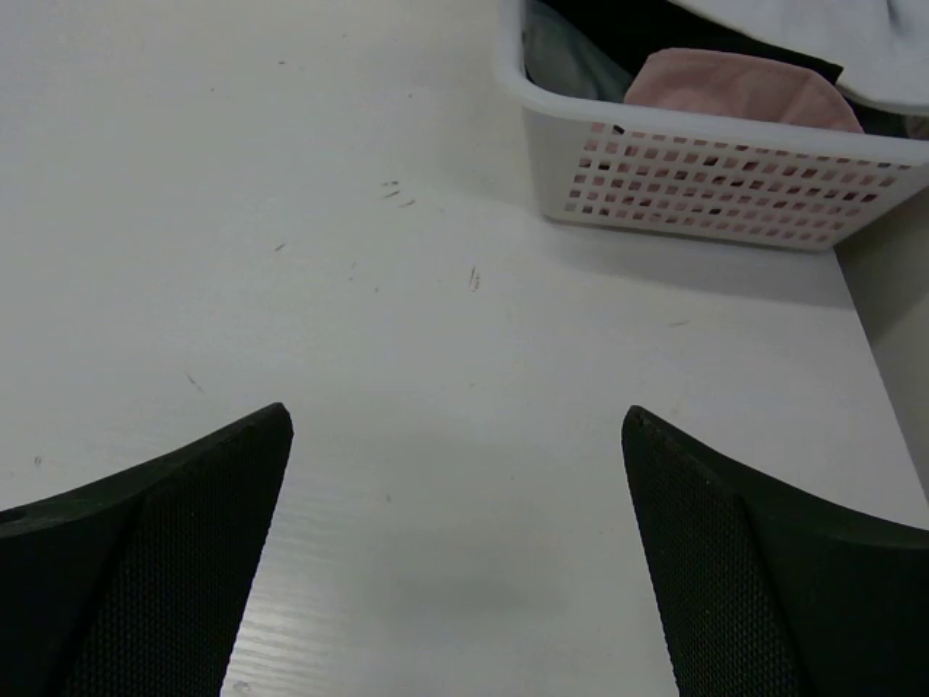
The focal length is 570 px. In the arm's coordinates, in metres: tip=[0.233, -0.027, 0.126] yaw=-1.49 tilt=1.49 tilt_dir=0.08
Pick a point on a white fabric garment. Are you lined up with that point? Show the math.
White fabric garment: at (876, 37)
Going straight down, the gripper lands at: (448, 549)
Error right in the picture ~ 0.223 m
Error up in the picture ~ 0.247 m
Picture right, in the arm's axes = (cos(yaw), sin(yaw)) = (cos(-1.49), sin(-1.49)) = (0.081, -0.997)
Picture up, in the arm's axes = (-sin(yaw), cos(yaw)) = (0.997, 0.081)
Move = error right * picture right + error up * picture up = 0.223 * (0.081, -0.997) + 0.247 * (0.997, 0.081) = (0.264, -0.202) m
New position = tip + move = (0.233, -0.027) + (0.264, -0.202) = (0.497, -0.229) m
Distance to move = sqrt(0.264**2 + (-0.202)**2) = 0.332 m
Lined up (within 0.02 m)? 0.332 >= 0.02, so no
